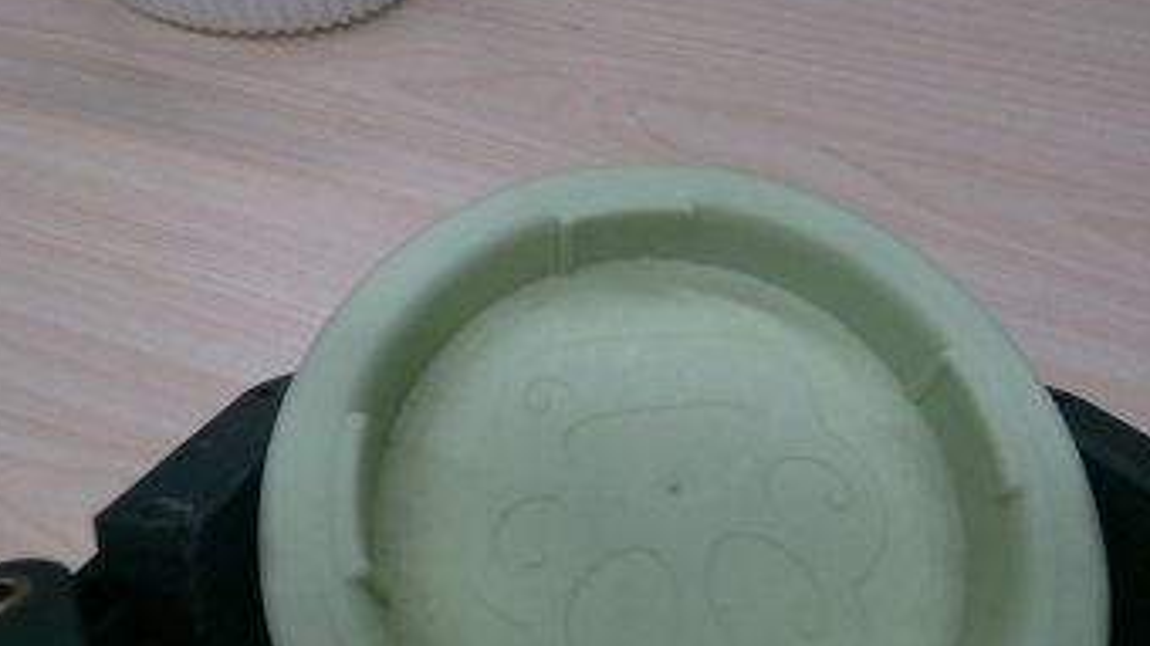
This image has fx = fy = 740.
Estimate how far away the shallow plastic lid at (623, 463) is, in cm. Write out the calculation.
Actual size ≈ 7.4 cm
Edge pixels: (268, 463), (1077, 463)
Apparent size = 1077 - 268 = 809 px
Depth = focal length * actual size / apparent size = 740 * 7.4 / 809 = 6.8 cm
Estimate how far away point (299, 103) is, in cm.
27.0
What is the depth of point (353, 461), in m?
0.066
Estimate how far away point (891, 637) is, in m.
0.066
